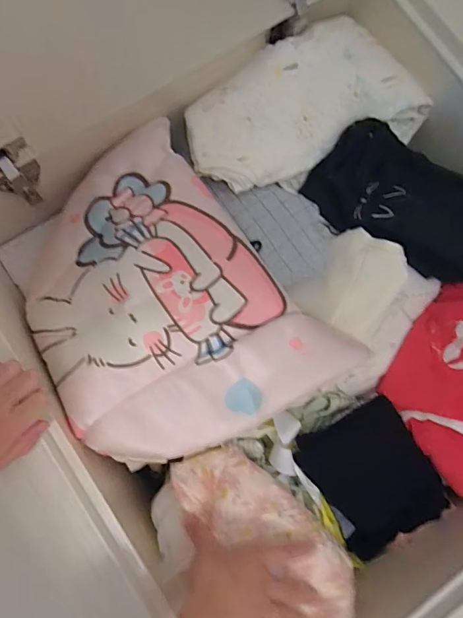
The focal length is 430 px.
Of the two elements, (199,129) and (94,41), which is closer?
(94,41)

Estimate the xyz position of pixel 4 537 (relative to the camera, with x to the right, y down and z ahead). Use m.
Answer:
(-0.216, 0.217, 0.412)

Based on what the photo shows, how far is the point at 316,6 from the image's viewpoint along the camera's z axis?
535 mm

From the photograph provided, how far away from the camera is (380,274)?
52.8 centimetres

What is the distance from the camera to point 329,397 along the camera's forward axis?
0.54m

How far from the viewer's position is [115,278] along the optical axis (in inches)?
19.02

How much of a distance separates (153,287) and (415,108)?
1.360ft

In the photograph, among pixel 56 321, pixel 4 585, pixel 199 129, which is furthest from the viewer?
pixel 199 129

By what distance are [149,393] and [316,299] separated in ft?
0.76

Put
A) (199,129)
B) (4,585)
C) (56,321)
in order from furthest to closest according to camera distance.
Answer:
1. (199,129)
2. (56,321)
3. (4,585)

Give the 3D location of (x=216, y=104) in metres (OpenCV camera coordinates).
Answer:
(-0.020, -0.259, 0.549)

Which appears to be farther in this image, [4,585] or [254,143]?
[254,143]

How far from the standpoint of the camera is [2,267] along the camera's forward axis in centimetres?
60.8

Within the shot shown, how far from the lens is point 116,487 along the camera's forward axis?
1.608 ft

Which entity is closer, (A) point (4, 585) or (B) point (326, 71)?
(A) point (4, 585)

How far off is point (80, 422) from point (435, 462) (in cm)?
40.3

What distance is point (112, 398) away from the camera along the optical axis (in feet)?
1.47

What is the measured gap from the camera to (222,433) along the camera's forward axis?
0.46 m

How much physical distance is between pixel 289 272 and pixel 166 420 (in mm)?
230

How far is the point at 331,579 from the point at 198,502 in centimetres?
15.7

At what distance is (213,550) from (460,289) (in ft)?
1.38

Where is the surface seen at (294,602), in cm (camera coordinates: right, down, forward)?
(6.2, 29.1, 42.8)

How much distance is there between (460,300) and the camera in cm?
53.7
